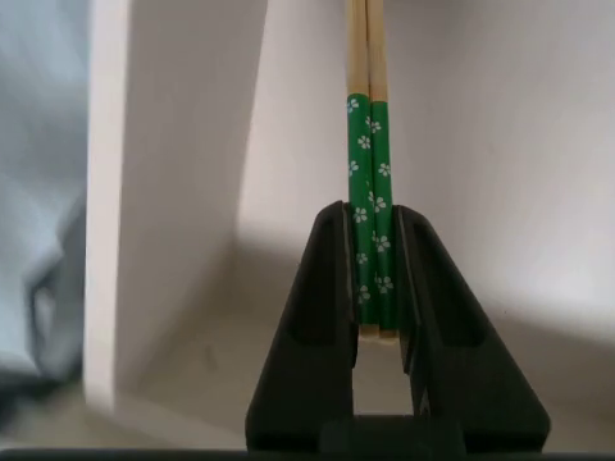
Give me the depth of point x=160, y=115. [mm] Tell me briefly.
Roughly 220 mm from the viewpoint.
Distance from camera to point x=146, y=274: does it exceed 160 mm?
yes
From the viewpoint of this shot, is point x=583, y=92 under 340 mm away?
yes
